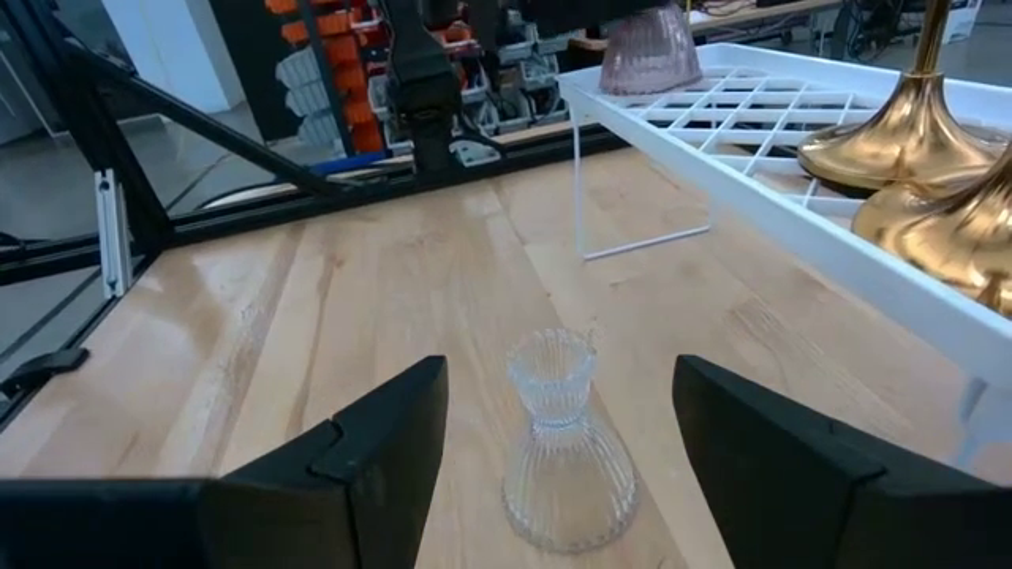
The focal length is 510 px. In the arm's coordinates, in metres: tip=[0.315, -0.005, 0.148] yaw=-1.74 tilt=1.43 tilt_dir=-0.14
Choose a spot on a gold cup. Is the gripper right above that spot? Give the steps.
Gold cup: at (908, 147)
Going straight down, the gripper lands: below the picture
Error right in the picture ≈ 0.130 m
Error up in the picture ≈ 0.089 m
Picture right, in the arm's axes = (cos(yaw), sin(yaw)) = (cos(-1.74), sin(-1.74)) = (-0.168, -0.986)
Picture up, in the arm's axes = (-sin(yaw), cos(yaw)) = (0.986, -0.168)
Move = error right × picture right + error up × picture up = 0.130 × (-0.168, -0.986) + 0.089 × (0.986, -0.168) = (0.066, -0.143) m
Goal = tip + move = (0.315, -0.005) + (0.066, -0.143) = (0.381, -0.148) m
Distance to move = √(0.066² + (-0.143)²) = 0.157 m
Lined up (within 0.02 m)? 0.157 ≥ 0.02, so no
